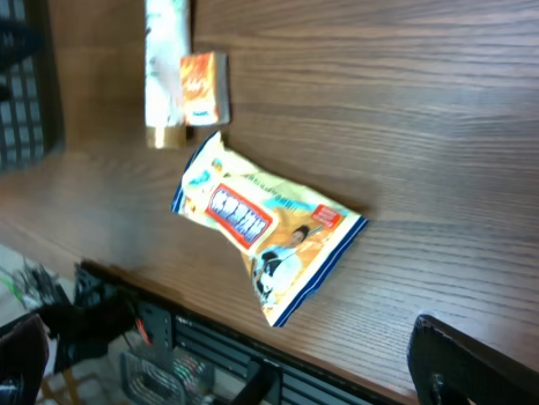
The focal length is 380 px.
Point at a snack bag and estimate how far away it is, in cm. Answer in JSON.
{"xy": [270, 228], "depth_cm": 36.9}
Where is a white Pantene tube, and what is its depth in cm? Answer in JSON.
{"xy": [165, 60], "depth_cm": 41.8}
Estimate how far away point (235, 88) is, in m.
0.418
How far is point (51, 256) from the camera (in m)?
0.770
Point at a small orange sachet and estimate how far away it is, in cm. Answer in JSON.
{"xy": [204, 88], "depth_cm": 40.4}
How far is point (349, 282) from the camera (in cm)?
39.0
